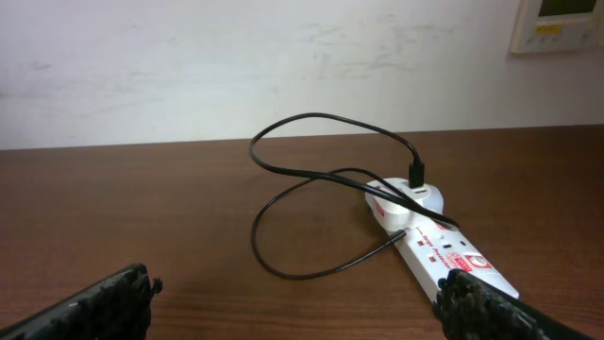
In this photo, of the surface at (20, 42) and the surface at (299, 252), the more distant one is the surface at (20, 42).
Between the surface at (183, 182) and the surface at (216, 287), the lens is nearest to the surface at (216, 287).
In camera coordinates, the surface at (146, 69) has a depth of 23 inches.
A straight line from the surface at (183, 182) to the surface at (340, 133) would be 12 inches long.
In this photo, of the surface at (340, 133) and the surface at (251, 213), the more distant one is the surface at (340, 133).
